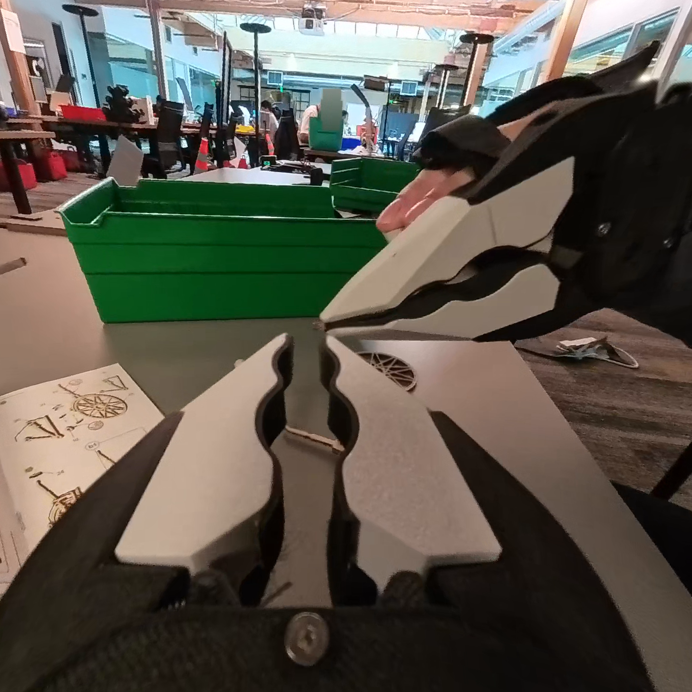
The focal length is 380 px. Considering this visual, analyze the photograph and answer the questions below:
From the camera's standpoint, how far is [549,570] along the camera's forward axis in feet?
0.206

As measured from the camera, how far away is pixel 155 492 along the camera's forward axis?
6.9cm

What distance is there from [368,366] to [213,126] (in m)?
5.615

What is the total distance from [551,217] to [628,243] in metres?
0.042

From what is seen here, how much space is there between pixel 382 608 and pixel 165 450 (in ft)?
0.179

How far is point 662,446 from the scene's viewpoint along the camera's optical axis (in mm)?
1442

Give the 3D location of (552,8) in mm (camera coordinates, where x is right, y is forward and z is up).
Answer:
(2506, 5421, 4145)

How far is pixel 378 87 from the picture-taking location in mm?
4818

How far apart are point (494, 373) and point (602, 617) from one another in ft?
1.018

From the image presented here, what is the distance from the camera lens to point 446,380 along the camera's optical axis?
0.333 metres

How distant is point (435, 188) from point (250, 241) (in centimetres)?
21.7

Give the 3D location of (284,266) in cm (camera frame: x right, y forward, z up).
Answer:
(-6.1, 36.9, 7.4)

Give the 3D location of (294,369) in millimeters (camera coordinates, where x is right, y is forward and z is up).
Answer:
(-45, 317, -22)

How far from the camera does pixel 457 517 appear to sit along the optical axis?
70mm

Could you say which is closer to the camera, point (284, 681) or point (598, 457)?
point (284, 681)

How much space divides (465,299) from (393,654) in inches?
5.24

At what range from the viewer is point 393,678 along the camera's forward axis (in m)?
0.044

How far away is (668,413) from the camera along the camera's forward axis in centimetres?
163.9

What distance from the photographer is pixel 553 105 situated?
148 millimetres
